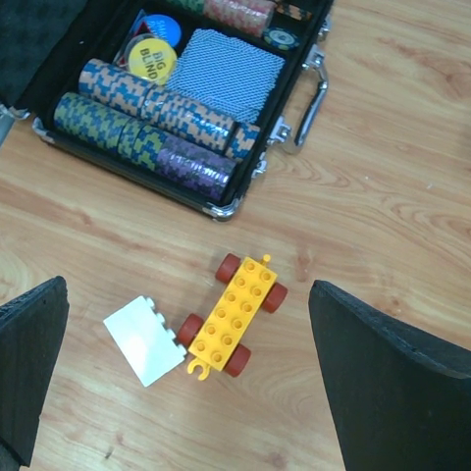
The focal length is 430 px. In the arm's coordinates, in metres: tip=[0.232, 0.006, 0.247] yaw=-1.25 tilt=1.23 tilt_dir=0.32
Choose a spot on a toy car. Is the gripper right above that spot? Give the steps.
Toy car: at (211, 336)
Going straight down, the gripper lands at: (185, 345)
Gap right in the image ~ 0.021 m
Gap up in the image ~ 0.008 m
Image right, in the arm's axes = (cos(yaw), sin(yaw)) = (cos(-1.25), sin(-1.25)) = (0.315, -0.949)
Image up, in the arm's axes = (-sin(yaw), cos(yaw)) = (0.949, 0.315)
Move = gap right * image right + gap up * image up = 0.021 * (0.315, -0.949) + 0.008 * (0.949, 0.315) = (0.014, -0.017) m
New position = tip + move = (0.232, 0.006) + (0.014, -0.017) = (0.246, -0.011) m
Distance to move = sqrt(0.014**2 + (-0.017)**2) = 0.022 m
Lined up (within 0.02 m)? 0.022 >= 0.02, so no
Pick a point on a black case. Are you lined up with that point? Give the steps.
Black case: at (21, 44)
Going straight down, the gripper lands at: (185, 345)
Gap right in the image ~ -0.152 m
Gap up in the image ~ 0.258 m
Image right, in the arm's axes = (cos(yaw), sin(yaw)) = (cos(-1.25), sin(-1.25)) = (0.315, -0.949)
Image up, in the arm's axes = (-sin(yaw), cos(yaw)) = (0.949, 0.315)
Move = gap right * image right + gap up * image up = -0.152 * (0.315, -0.949) + 0.258 * (0.949, 0.315) = (0.197, 0.226) m
New position = tip + move = (0.232, 0.006) + (0.197, 0.226) = (0.429, 0.232) m
Distance to move = sqrt(0.197**2 + 0.226**2) = 0.300 m
Lined up (within 0.02 m)? 0.300 >= 0.02, so no
